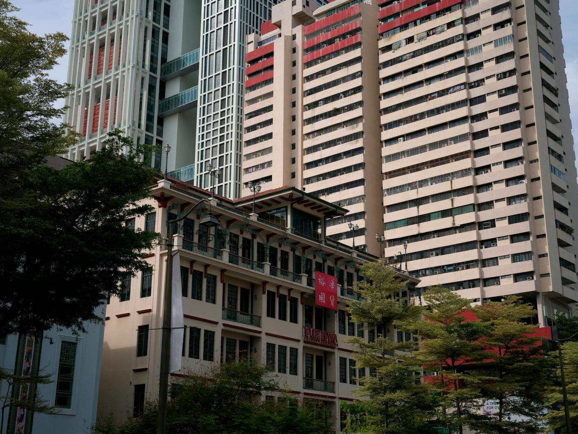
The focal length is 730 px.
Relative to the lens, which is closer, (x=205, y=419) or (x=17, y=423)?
(x=205, y=419)

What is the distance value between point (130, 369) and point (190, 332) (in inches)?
164

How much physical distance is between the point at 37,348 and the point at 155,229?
1080 centimetres

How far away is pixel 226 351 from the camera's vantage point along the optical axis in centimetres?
4770

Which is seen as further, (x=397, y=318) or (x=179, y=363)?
(x=397, y=318)

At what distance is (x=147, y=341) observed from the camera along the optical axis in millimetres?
44041

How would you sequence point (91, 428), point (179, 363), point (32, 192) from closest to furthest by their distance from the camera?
point (179, 363)
point (32, 192)
point (91, 428)

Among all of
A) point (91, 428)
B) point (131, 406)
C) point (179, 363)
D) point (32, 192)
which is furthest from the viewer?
point (131, 406)

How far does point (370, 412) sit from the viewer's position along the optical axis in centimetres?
4337

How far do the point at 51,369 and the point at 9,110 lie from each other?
51.8ft

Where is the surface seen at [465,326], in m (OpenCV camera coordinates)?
(10.46, 6.48, 43.06)

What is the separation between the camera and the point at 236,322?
48236 millimetres

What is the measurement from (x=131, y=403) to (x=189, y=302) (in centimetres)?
677

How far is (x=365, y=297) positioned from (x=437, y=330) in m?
6.22

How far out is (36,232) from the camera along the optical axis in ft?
83.6

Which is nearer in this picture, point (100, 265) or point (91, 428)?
point (100, 265)

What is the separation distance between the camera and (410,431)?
3618 cm

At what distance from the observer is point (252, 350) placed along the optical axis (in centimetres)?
4946

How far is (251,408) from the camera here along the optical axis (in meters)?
29.4

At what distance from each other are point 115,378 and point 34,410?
14.1 meters

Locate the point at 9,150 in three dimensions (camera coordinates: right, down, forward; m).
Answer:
(-10.74, -2.57, 28.12)

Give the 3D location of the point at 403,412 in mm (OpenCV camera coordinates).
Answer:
(5735, 9790, 36489)

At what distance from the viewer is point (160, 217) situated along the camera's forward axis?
1786 inches
